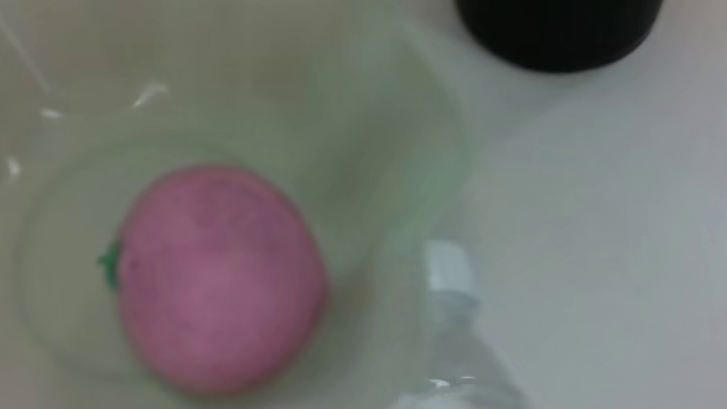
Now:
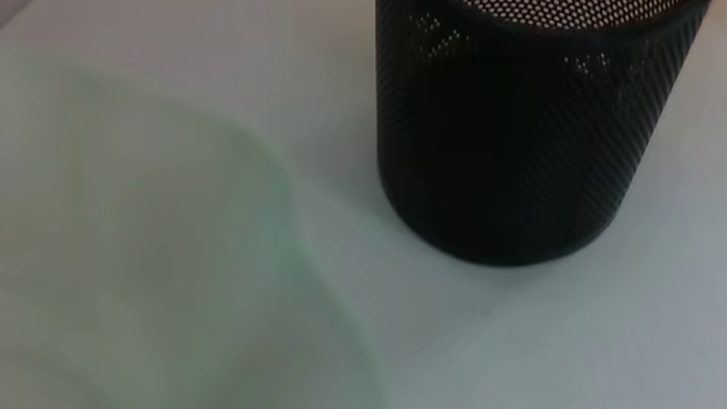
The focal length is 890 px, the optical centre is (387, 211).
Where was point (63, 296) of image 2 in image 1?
[214, 99]
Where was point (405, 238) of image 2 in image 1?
[477, 54]
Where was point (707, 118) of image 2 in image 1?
out of view
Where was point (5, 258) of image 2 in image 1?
[169, 69]
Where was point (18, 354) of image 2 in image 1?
[183, 141]
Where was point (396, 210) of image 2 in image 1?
[470, 32]
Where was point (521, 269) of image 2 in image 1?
[571, 75]
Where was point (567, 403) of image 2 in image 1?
[607, 172]
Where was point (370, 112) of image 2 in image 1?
out of view
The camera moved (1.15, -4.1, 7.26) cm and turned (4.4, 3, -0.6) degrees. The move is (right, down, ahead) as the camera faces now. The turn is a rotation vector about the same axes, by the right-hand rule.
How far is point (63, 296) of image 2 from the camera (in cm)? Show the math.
In image 1: (214, 99)
Lens distortion: small
With the camera's turn undone = (214, 99) rotated by (-4.4, -3, 0.6) degrees = (167, 165)
Disparity in y = 165 - 296 = -131 px
Pixels from centre = 165 - 211 = -46 px
Depth = (focal length * move down - pixels from centre * move ahead) / disparity = (890 * (-4.1) - (-46) * 7.26) / (-131) = (-3649 - (-333.96)) / (-131) = -3315.04 / (-131) = 25.3 cm
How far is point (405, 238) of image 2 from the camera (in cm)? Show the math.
In image 1: (477, 54)
Lens distortion: small
With the camera's turn undone = (477, 54) rotated by (-4.4, -3, 0.6) degrees = (431, 125)
Disparity in y = 125 - 238 = -113 px
Pixels from centre = 125 - 211 = -86 px
Depth = (focal length * move down - pixels from centre * move ahead) / disparity = (890 * (-4.1) - (-86) * 7.26) / (-113) = (-3649 - (-624.36)) / (-113) = -3024.64 / (-113) = 26.8 cm
